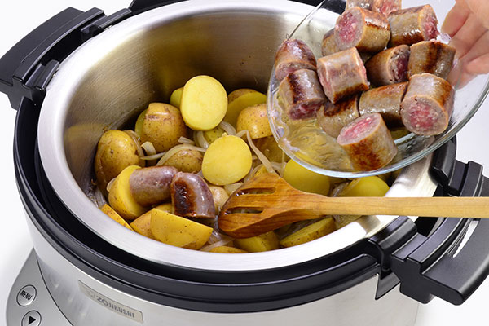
1. How big is the yellow potato half at x=178, y=231 along its longest side?
Maybe 4.5 cm.
2. Let me check the distance from the sliced sausage round at x=427, y=104 to the yellow potato half at x=178, y=231.
20.7 cm
3. what depth is the yellow potato half at x=178, y=231 at
68.4 cm, roughly.
